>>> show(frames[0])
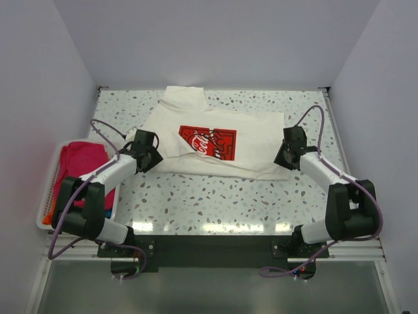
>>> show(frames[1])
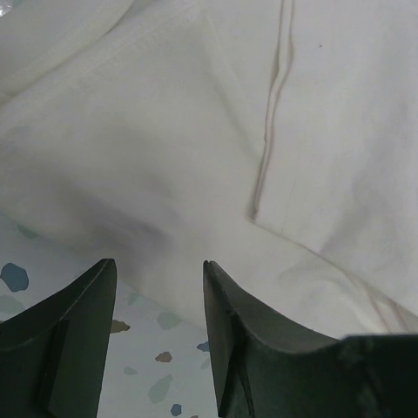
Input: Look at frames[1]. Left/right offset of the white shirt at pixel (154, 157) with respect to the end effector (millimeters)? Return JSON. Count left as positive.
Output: {"left_mm": 3}
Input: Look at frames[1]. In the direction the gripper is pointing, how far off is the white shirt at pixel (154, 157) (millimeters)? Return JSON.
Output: {"estimate_mm": 52}
